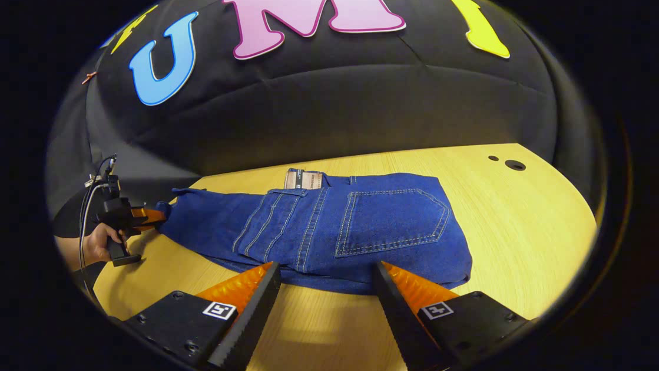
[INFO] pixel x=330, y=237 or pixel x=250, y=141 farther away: Pixel x=250, y=141.
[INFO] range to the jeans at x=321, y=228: 22.5 cm.
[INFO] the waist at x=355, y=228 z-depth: 21.6 cm.
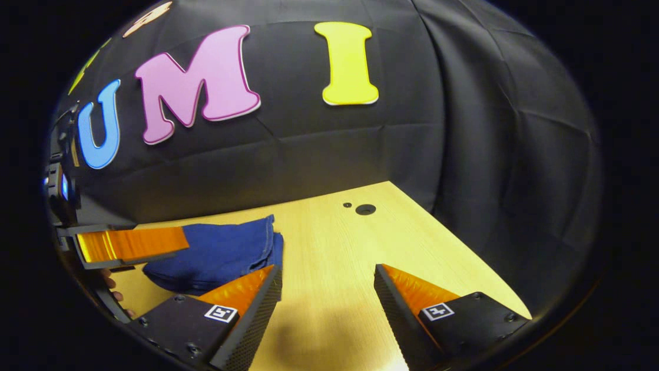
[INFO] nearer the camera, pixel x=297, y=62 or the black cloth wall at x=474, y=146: Pixel x=297, y=62.
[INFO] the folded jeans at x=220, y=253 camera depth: 35.0 cm.
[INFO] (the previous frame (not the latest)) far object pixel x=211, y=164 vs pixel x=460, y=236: Pixel x=211, y=164.
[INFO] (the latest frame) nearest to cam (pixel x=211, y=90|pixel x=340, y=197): Pixel x=211, y=90.
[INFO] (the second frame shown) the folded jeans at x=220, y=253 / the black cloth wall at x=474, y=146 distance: 80.6 cm.
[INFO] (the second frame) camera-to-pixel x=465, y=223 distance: 55.5 cm.
